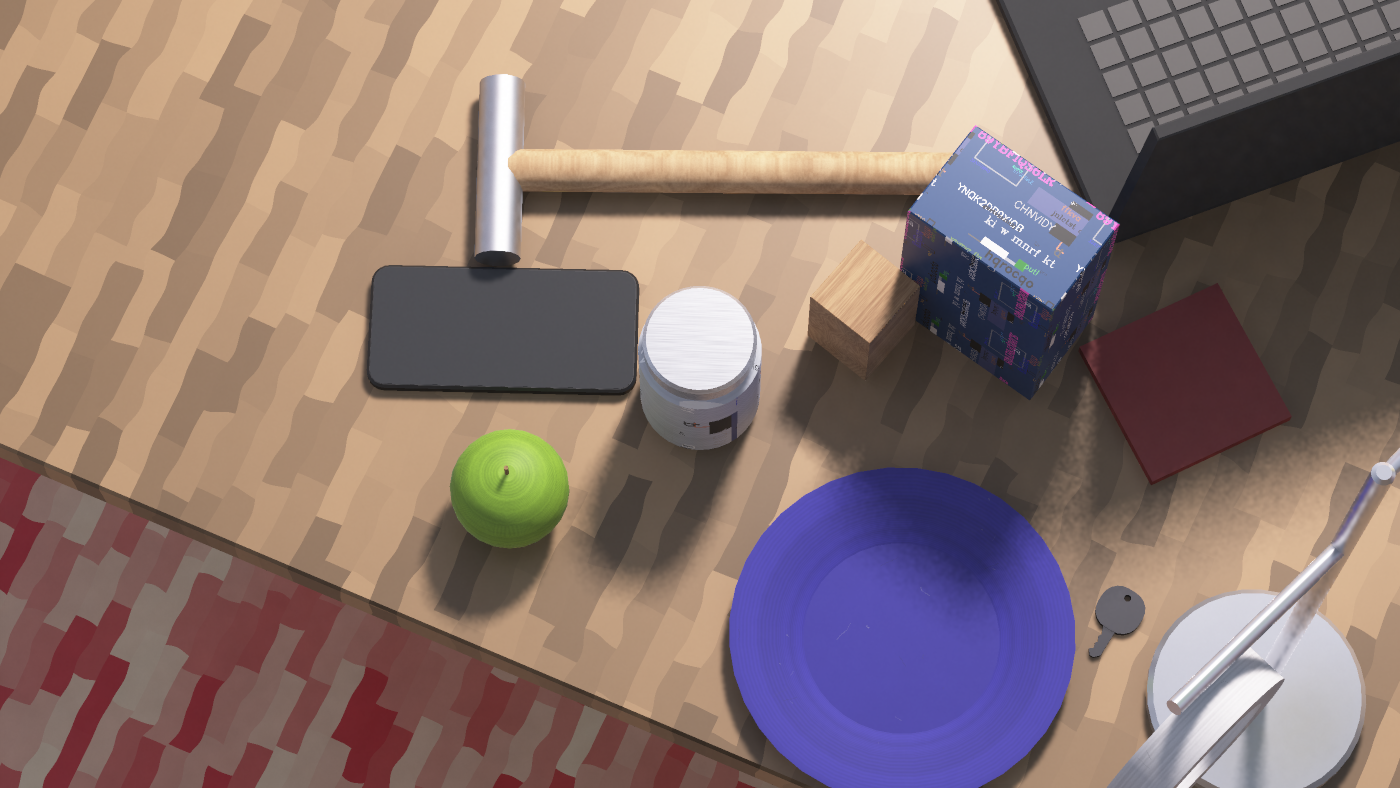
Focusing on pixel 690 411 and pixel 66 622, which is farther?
pixel 66 622

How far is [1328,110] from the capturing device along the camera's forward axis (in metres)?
2.12

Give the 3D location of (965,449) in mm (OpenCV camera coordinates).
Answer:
(153, 32, 2210)

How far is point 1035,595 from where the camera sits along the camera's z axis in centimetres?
217.1

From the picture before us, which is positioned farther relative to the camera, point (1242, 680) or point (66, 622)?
point (66, 622)

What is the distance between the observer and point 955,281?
2.13m

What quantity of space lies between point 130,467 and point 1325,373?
692 mm

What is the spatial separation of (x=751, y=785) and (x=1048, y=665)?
92.6cm

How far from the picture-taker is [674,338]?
212.3 centimetres

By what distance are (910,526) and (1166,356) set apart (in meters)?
0.18

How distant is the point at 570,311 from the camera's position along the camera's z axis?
2228mm

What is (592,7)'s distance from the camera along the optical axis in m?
2.30

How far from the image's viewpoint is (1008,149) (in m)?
2.10

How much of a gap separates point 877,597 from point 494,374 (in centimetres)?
25.6

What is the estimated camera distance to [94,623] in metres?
3.10

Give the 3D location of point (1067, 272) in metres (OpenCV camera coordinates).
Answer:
(0.199, -0.066, 2.077)

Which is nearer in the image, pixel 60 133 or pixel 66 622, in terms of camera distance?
pixel 60 133
